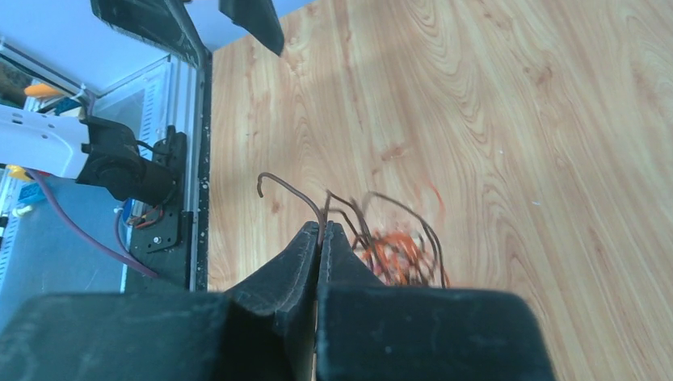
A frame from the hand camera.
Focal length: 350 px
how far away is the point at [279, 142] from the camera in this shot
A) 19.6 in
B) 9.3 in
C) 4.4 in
A)
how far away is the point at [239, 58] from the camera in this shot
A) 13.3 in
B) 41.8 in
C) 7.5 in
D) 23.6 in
D)
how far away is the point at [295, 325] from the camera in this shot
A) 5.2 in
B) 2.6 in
B)
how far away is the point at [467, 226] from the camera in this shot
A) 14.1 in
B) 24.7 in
A)
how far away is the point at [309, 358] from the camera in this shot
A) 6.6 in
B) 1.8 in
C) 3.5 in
C)
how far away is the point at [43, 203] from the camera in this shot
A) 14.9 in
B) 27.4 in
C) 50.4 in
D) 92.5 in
B)
